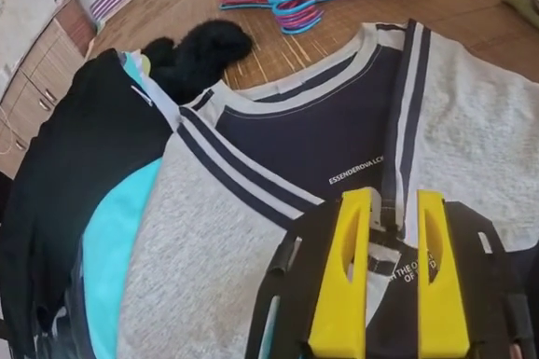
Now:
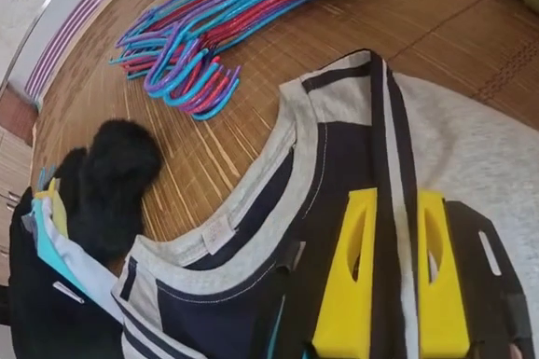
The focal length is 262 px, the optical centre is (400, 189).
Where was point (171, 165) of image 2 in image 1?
[257, 53]
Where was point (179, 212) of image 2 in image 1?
[257, 76]
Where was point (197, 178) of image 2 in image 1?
[277, 61]
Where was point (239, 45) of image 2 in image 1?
[323, 2]
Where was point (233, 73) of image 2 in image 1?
[319, 13]
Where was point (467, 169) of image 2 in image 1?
[454, 73]
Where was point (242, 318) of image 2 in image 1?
[288, 127]
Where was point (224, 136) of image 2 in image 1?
[304, 43]
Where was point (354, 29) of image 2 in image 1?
[402, 8]
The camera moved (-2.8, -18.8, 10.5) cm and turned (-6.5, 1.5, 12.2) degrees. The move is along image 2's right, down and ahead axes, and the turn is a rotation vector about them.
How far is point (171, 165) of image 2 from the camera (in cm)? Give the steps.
Same point in image 1: (257, 53)
Lens distortion: too large to triangulate
Estimated depth ≈ 24.4 cm
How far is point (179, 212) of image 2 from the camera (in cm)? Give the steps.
Same point in image 1: (257, 76)
Lens distortion: too large to triangulate
Estimated depth ≈ 22.4 cm
